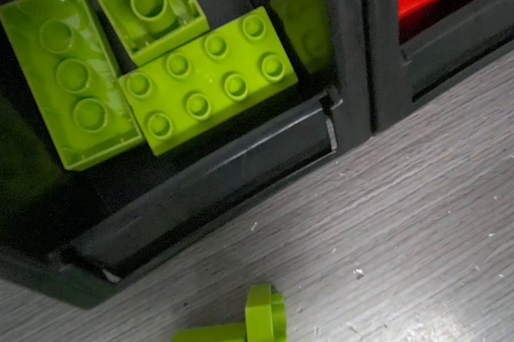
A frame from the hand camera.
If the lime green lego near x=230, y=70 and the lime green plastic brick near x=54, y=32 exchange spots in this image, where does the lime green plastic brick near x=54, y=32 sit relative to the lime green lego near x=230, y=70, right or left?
Right.

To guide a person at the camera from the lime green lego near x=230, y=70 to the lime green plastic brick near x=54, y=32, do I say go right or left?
Left.

